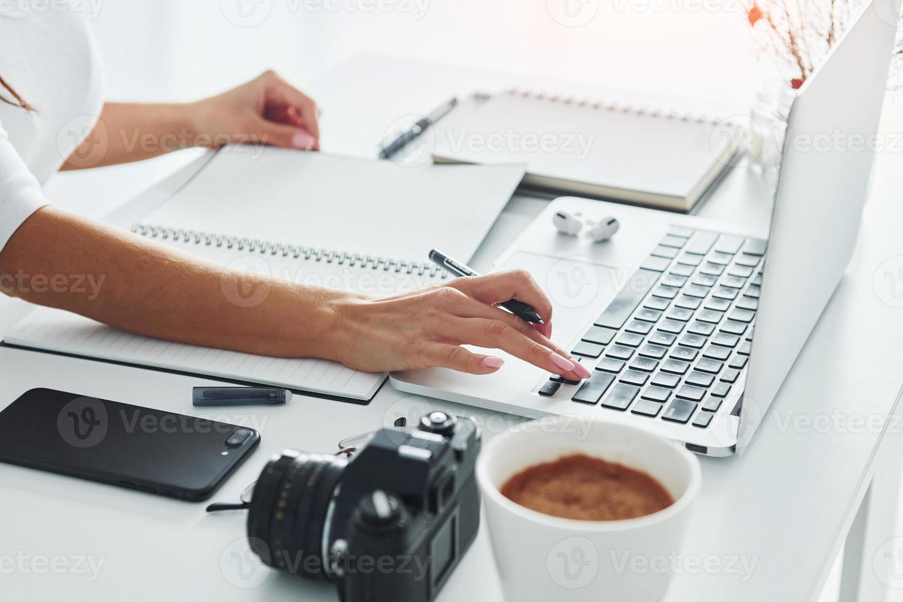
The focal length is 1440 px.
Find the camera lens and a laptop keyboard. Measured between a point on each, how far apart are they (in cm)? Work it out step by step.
Camera lens: pixel (294, 512), depth ≈ 73.7 cm
Laptop keyboard: pixel (674, 331), depth ≈ 94.6 cm
Difference in the image plane ≈ 24.2 cm
Depth difference = 94.6 − 73.7 = 20.9 cm
Distance = √(difference in the image plane² + depth difference²) = √(24.2² + 20.9²) = 32.0 cm
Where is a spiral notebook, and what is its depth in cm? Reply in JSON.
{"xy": [590, 147], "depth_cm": 120.4}
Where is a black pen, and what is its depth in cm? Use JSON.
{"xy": [468, 271], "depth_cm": 99.5}
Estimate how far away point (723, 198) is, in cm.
115.1
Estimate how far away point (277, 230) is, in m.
1.10
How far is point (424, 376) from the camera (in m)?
0.91
